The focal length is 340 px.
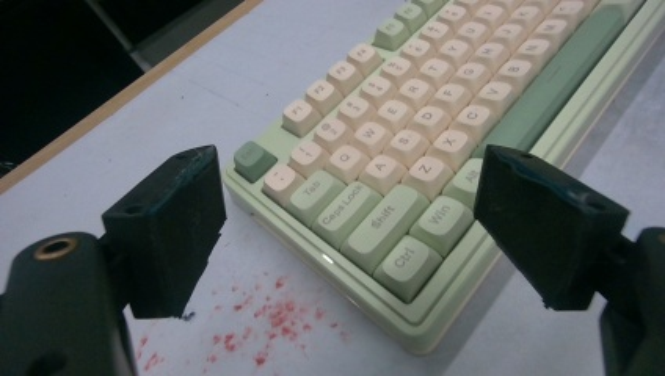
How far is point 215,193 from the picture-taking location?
98 mm

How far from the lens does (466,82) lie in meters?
0.178

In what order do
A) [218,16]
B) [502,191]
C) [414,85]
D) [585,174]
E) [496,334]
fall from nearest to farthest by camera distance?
[502,191]
[496,334]
[585,174]
[414,85]
[218,16]

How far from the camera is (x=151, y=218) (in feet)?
0.224

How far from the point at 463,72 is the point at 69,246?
7.19 inches

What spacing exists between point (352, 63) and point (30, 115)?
1721 mm

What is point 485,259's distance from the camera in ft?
0.438

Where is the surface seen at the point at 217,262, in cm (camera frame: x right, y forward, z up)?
(-6.7, 19.6, -4.3)

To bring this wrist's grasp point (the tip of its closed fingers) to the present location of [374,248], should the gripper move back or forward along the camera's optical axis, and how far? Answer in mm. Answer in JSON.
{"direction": "forward", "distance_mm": 28}

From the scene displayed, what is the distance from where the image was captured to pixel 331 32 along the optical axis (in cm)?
32.0

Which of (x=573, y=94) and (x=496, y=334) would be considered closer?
(x=496, y=334)

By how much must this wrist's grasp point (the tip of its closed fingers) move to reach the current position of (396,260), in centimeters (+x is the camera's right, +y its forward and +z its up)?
(2.0, 2.4, -3.3)

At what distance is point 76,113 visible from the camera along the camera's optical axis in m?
1.446

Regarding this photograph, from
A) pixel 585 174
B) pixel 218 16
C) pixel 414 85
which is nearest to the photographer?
pixel 585 174

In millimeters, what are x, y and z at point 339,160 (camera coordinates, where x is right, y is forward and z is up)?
(3, 169, 14)

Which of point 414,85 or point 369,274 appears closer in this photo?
point 369,274

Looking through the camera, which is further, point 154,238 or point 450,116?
point 450,116

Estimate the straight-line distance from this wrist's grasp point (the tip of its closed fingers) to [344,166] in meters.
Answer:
0.059

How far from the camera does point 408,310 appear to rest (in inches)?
4.93

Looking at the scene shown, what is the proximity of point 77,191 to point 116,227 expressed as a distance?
0.283 metres

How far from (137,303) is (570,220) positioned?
94 mm

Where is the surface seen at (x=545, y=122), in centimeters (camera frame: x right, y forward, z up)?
(9.7, 15.5, 3.0)

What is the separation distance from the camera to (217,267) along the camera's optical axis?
193 mm

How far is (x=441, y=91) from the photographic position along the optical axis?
178 millimetres

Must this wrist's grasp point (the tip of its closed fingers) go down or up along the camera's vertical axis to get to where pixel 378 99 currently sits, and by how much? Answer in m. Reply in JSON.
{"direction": "up", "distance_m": 0.044}

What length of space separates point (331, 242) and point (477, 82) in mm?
113

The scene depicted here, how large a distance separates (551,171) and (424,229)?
0.059m
